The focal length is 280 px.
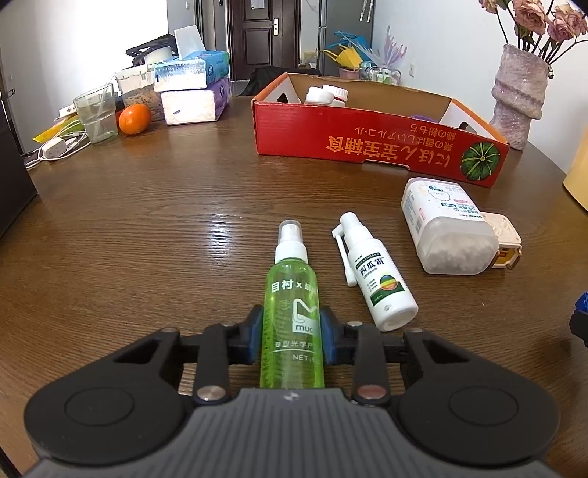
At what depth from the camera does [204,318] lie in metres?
0.170

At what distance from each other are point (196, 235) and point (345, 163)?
0.194 meters

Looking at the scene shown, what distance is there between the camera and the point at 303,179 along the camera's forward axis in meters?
0.290

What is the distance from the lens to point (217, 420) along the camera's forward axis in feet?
0.159

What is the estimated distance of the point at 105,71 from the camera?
193.8 centimetres

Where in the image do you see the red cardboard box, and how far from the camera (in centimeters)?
[368, 140], 29.2 centimeters

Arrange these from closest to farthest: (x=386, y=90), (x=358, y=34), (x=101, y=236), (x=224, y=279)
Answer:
(x=224, y=279)
(x=101, y=236)
(x=386, y=90)
(x=358, y=34)

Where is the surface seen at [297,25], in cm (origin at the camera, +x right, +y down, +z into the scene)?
(8.2, -351.9, 337.8)

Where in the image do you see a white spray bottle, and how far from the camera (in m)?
[379, 279], 0.161 m

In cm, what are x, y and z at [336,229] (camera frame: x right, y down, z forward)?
(3.5, -1.3, 22.2)

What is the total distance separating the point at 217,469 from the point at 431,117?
0.577m

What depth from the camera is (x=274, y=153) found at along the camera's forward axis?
0.326 meters

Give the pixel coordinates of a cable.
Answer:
(57,159)

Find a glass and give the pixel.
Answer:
(96,112)

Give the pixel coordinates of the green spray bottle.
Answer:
[292, 309]

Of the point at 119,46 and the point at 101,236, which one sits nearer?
the point at 101,236

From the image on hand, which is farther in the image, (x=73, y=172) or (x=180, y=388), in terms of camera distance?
(x=73, y=172)

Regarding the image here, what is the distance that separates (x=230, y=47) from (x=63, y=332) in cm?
490.4

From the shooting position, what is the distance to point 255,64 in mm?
3878

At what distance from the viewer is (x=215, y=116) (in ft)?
1.399

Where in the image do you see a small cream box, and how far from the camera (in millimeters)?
[505,243], 179 millimeters

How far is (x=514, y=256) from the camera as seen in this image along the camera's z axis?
0.186m

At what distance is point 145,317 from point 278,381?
11.2 cm
